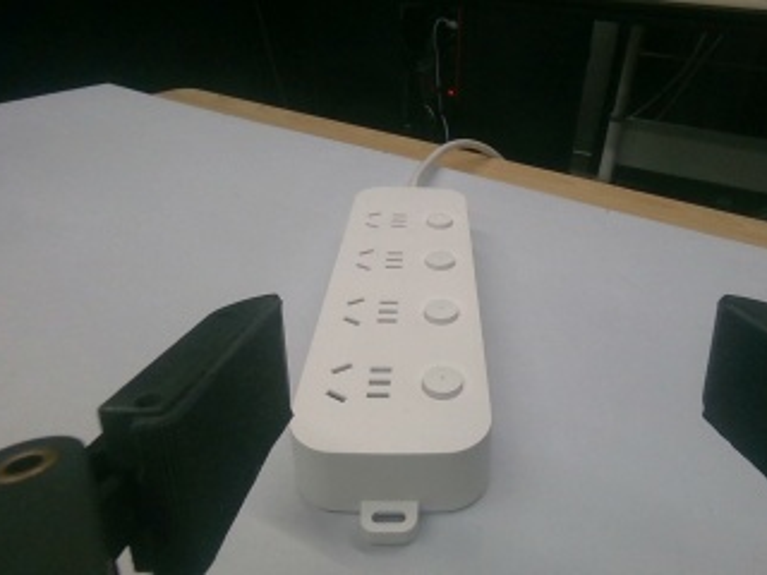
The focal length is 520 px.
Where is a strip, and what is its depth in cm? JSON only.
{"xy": [399, 324], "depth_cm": 21.0}
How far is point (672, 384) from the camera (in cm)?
23.9
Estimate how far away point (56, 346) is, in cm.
23.7
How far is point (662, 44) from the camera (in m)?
1.781
